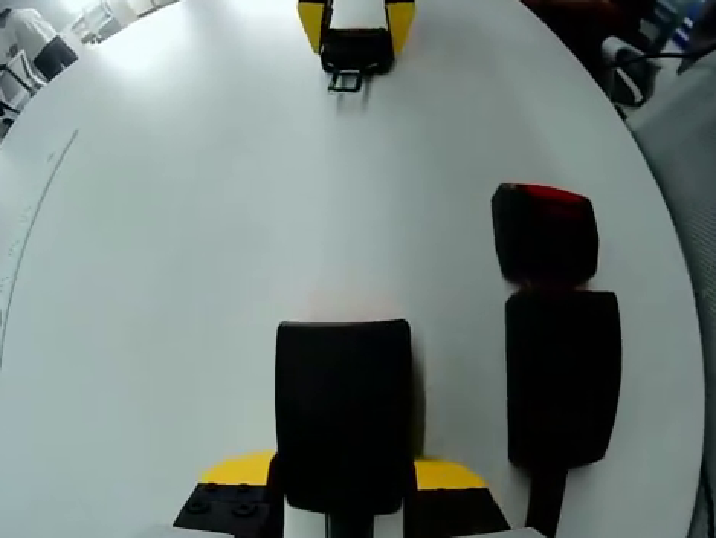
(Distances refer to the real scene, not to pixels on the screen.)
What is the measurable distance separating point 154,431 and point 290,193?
0.461 feet

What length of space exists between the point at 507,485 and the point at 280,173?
0.625 feet

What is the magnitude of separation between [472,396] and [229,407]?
0.10 metres

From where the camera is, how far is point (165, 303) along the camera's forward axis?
14.5cm

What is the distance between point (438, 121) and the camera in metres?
0.18

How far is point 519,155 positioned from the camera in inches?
6.58

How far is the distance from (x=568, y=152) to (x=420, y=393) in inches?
6.93

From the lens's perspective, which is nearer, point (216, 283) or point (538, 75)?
point (216, 283)

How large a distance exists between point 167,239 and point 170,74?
20.3cm

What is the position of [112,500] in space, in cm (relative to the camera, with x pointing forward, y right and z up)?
(10.4, -13.5, -12.4)

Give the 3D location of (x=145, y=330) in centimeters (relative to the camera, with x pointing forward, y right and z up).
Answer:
(14.0, -11.0, -3.0)

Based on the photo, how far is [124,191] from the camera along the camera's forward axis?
178 millimetres

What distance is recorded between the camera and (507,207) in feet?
0.44

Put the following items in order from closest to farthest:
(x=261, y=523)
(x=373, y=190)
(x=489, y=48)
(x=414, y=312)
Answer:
1. (x=261, y=523)
2. (x=414, y=312)
3. (x=373, y=190)
4. (x=489, y=48)

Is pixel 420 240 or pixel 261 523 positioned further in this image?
pixel 420 240

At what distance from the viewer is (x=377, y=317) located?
13.7 cm

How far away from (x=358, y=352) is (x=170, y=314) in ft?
0.34

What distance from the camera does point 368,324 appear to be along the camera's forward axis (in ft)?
0.35

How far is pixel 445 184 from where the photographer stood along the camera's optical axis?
16.0 centimetres

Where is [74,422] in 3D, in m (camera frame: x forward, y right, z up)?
(0.121, -0.170, -0.087)

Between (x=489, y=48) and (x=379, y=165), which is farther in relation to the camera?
(x=489, y=48)

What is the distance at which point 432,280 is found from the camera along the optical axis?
142mm

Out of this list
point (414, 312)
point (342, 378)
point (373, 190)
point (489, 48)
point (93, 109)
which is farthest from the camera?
point (93, 109)
